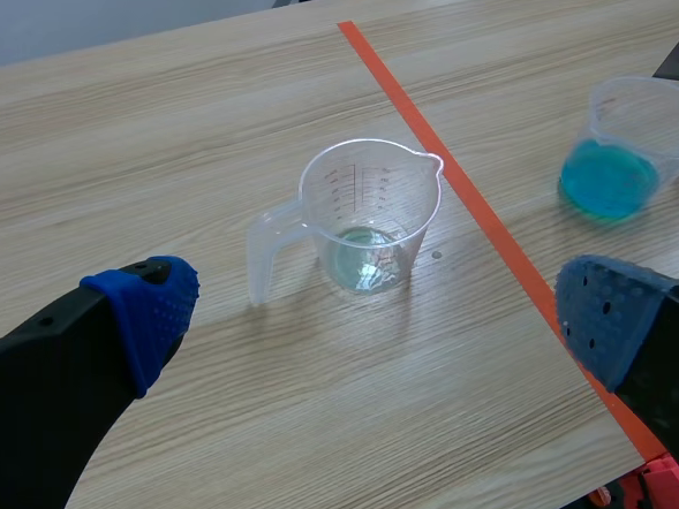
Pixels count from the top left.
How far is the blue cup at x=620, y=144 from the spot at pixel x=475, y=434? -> 235 mm.
